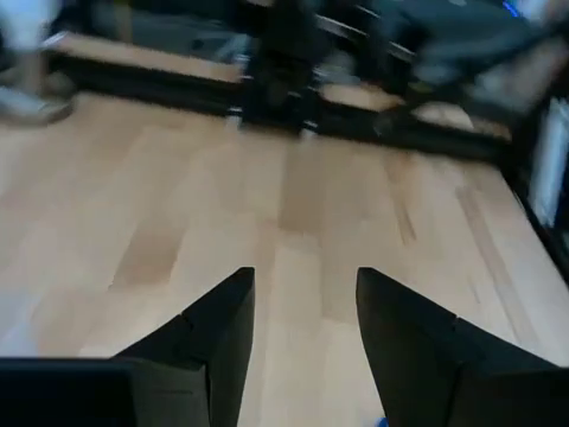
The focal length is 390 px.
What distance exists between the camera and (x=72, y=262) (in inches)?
13.17

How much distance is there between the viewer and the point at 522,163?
578 mm

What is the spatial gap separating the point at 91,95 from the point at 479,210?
554mm

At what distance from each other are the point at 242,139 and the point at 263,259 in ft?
0.682

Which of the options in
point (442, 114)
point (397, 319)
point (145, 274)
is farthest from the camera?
point (442, 114)

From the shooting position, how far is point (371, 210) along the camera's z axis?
1.530ft

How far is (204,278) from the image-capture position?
0.351 meters

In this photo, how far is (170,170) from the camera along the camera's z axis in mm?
450

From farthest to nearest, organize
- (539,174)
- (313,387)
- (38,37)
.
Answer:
(539,174) > (38,37) > (313,387)

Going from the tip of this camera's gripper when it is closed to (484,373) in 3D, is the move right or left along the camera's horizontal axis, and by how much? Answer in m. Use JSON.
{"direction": "right", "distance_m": 0.023}

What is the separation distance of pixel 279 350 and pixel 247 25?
0.276 metres

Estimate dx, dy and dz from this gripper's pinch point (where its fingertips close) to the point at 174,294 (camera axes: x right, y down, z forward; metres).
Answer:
(-0.102, 0.051, 0.223)

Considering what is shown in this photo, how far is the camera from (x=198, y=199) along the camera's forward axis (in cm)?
42.2

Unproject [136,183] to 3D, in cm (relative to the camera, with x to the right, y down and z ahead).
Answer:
(-16.6, -3.4, 42.3)

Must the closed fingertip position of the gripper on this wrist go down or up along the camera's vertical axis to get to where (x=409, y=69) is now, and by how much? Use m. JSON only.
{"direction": "up", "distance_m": 0.160}

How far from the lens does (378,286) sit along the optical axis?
9.2cm

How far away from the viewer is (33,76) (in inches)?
17.68

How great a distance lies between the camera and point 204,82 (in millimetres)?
582

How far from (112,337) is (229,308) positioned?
263 millimetres

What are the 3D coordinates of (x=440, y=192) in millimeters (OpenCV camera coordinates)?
(208, -28, 521)

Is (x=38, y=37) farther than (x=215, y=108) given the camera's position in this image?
No

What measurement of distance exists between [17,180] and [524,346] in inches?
20.96

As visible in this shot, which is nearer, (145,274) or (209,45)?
(145,274)

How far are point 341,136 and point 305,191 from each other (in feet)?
0.481

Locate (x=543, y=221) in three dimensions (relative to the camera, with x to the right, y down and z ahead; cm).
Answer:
(33.6, 1.0, 50.8)

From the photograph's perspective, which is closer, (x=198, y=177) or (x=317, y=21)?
(x=317, y=21)

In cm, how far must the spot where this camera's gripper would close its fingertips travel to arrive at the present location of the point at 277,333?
23.0
